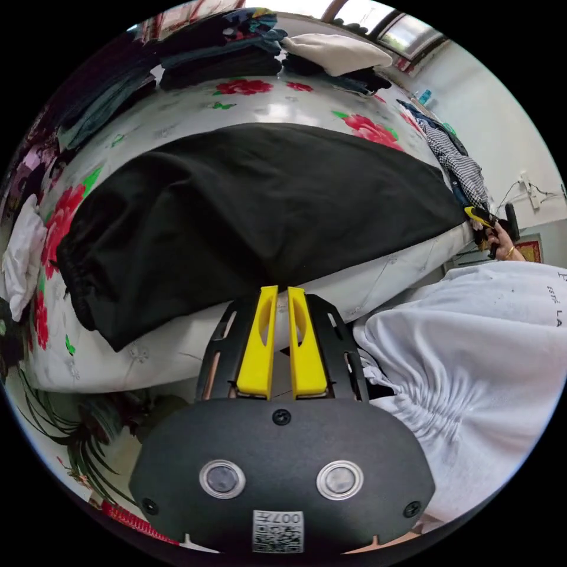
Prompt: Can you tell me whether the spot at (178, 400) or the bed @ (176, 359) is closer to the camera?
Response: bed @ (176, 359)

